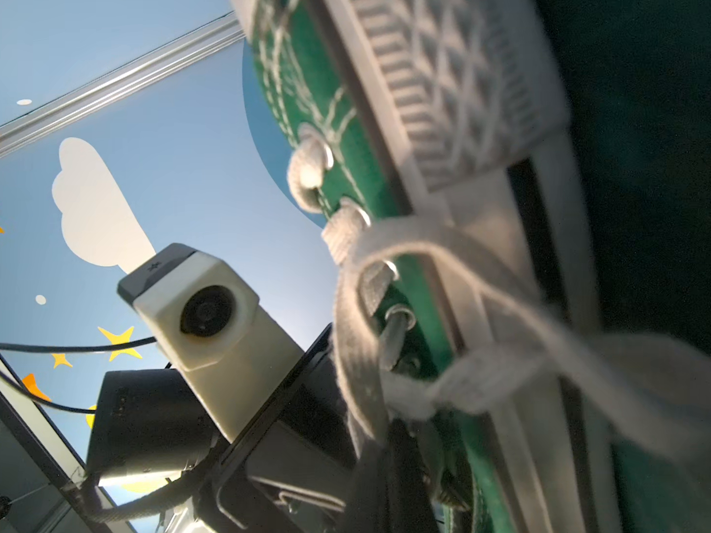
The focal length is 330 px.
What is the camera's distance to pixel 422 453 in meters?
0.101

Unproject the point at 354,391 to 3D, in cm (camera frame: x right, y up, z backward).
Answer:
(0.0, -2.7, -7.8)

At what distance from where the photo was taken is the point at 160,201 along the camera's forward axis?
75.1cm

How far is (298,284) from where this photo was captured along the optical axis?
30.98 inches

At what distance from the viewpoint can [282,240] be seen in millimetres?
764

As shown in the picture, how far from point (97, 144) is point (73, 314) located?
1.220 ft

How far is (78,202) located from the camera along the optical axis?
0.759m

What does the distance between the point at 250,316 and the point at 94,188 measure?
81.8cm

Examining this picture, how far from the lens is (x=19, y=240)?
78.1cm

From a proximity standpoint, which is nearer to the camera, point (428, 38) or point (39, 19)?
point (428, 38)

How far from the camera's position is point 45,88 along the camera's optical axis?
2.178 ft

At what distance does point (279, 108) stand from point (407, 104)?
0.033 m

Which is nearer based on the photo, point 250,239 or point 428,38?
point 428,38

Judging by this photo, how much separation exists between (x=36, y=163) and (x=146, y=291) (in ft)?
2.864

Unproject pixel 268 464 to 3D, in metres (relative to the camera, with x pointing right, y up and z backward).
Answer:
(-0.031, -0.068, -0.128)

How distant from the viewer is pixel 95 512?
180 millimetres

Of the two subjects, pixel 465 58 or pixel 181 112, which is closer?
pixel 465 58

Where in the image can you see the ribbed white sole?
(462, 77)
